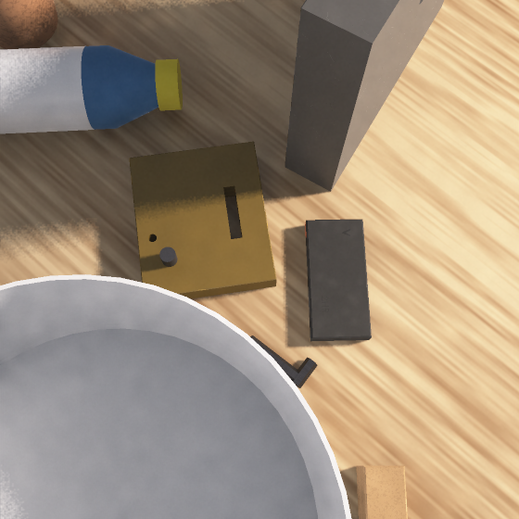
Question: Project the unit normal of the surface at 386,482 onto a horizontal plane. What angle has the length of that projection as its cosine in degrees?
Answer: 90

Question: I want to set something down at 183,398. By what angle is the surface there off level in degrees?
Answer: 0

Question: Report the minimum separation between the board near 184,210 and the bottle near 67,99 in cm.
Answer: 2

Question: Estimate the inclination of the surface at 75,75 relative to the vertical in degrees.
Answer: 76

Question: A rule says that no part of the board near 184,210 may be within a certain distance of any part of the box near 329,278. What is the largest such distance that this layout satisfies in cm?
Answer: 2

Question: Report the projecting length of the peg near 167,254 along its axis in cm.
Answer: 1

